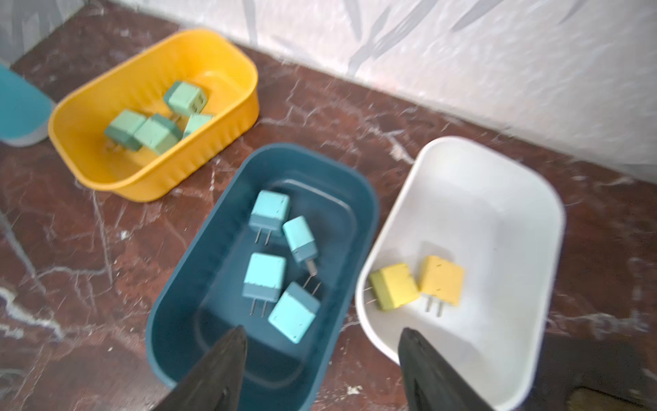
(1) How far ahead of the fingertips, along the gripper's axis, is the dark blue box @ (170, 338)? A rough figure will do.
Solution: Close to 8 centimetres.
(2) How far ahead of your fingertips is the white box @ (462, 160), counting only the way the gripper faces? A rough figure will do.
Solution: 23 centimetres.
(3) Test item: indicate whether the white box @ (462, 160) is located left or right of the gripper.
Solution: Right!
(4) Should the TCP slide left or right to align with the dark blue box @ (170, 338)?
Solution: Left, no doubt.
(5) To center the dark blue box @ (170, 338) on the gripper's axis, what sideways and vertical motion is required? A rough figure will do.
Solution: Shift 15 centimetres left and 12 centimetres down.
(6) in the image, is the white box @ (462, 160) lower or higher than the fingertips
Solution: In the image, the white box @ (462, 160) appears higher than the fingertips.
